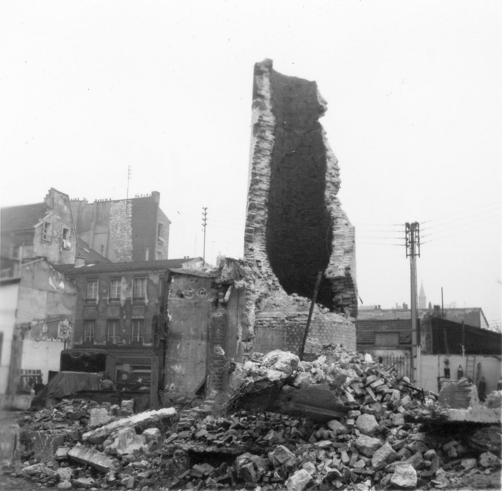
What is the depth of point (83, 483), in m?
7.71
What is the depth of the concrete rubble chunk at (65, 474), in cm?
810.2
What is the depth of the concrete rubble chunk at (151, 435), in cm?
890.6
